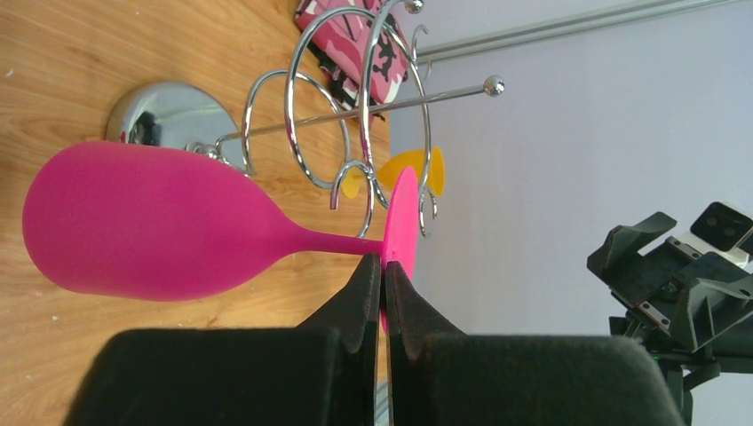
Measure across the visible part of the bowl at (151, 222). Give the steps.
Physical size ≈ 6.1 cm
Opposite edges: (214, 294), (225, 165)
Size in pixels = sqrt((225 - 214)^2 + (294 - 165)^2) = 129 px
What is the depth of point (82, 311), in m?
0.292
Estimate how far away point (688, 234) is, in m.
0.408
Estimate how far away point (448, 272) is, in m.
0.884
